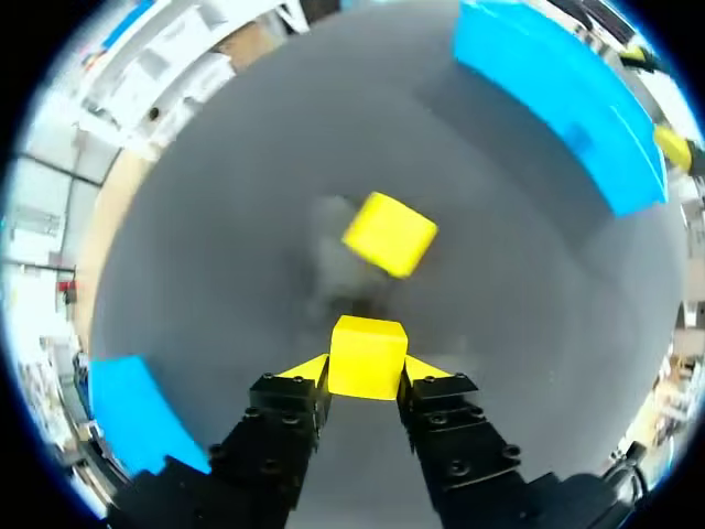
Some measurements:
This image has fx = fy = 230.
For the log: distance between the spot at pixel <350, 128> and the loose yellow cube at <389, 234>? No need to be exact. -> About 10 centimetres, straight-line.
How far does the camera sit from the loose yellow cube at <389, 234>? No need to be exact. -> It's roughly 11 centimetres from the lens.
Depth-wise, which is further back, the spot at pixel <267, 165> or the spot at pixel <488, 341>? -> The spot at pixel <267, 165> is further away.
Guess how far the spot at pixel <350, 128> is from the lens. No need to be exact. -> That's 15 centimetres.
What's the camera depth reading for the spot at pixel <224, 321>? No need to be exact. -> The depth is 14 centimetres.
